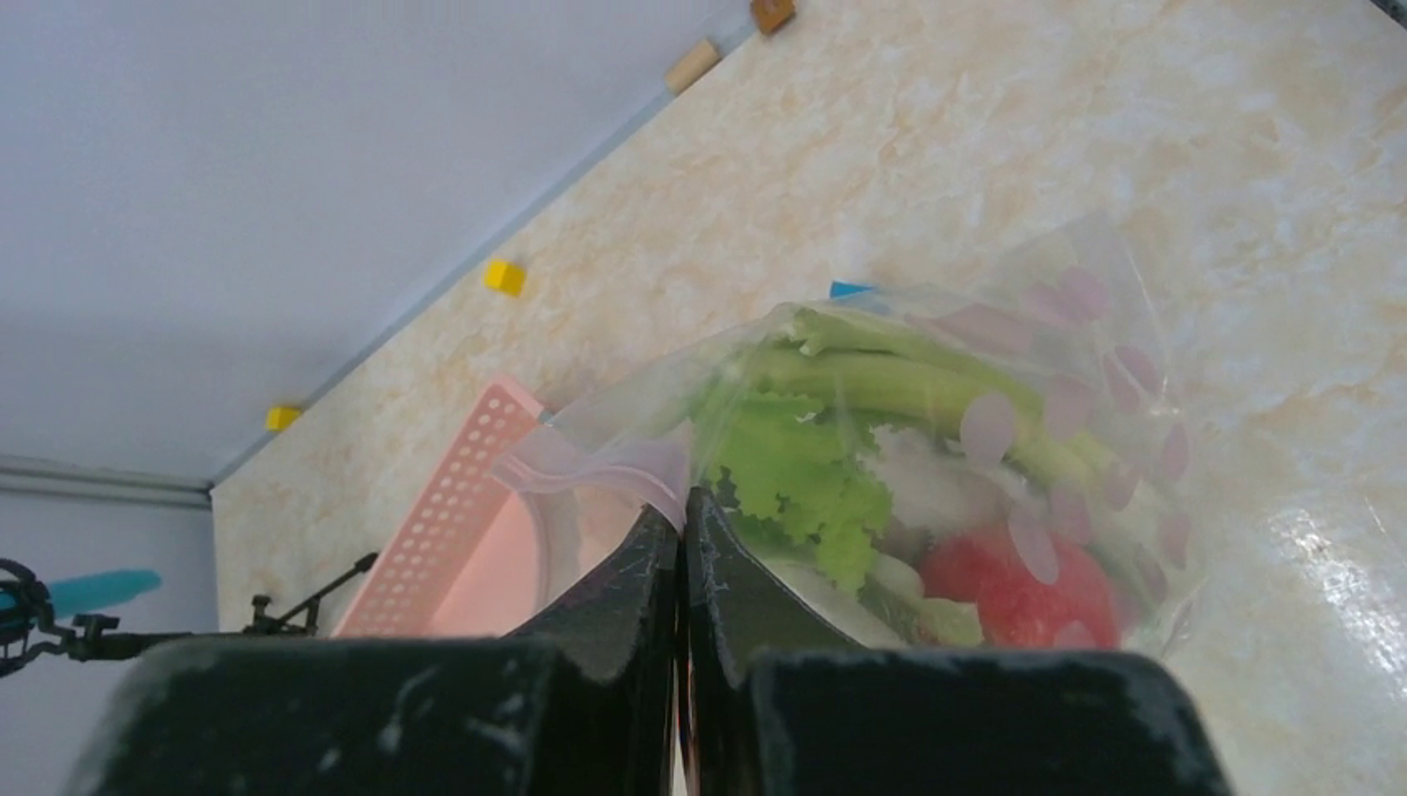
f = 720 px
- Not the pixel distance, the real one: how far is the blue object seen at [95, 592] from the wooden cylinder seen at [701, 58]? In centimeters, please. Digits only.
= 69.8
